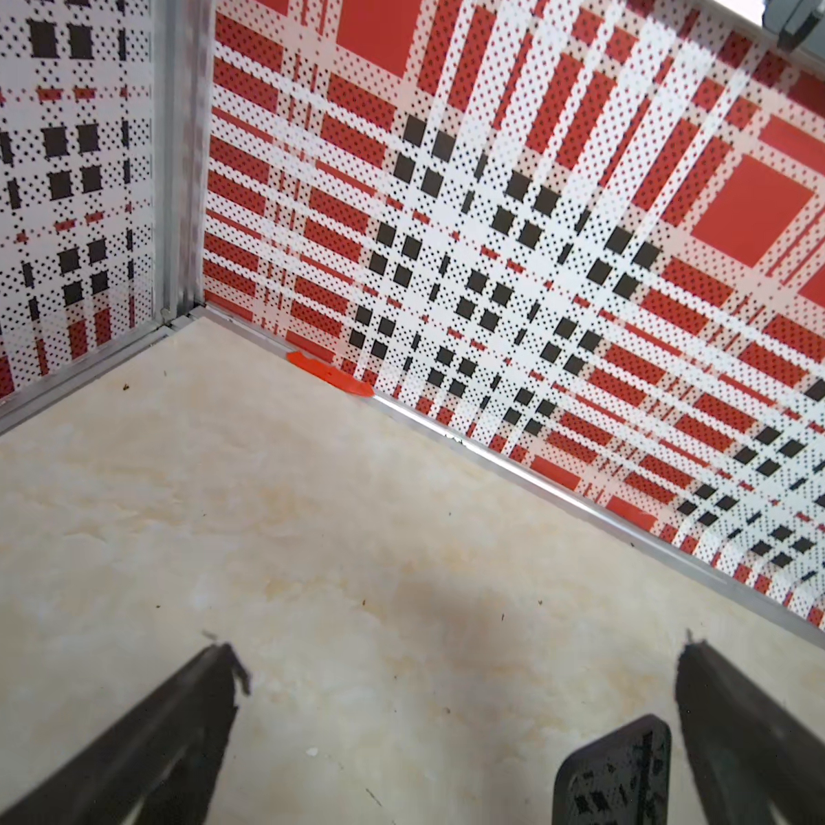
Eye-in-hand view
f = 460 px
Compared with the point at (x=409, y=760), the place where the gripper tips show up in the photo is higher.
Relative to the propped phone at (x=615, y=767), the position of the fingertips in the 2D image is higher.
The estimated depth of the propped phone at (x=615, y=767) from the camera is 201 mm.
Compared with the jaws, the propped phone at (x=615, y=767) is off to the right.
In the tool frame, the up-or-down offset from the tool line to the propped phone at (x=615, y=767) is 133 mm down.
